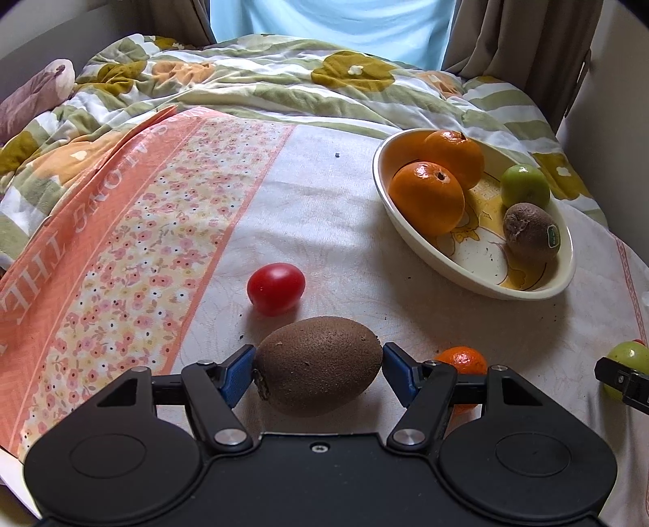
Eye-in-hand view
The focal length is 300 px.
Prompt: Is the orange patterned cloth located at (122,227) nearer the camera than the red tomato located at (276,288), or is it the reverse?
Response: red tomato

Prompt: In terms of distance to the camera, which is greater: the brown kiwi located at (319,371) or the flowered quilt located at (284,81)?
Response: flowered quilt

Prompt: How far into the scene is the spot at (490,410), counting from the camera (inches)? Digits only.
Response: 2.6

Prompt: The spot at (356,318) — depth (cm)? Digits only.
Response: 18.8

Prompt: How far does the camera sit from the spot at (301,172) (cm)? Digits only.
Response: 26.1

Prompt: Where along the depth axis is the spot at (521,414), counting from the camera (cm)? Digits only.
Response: 6.1

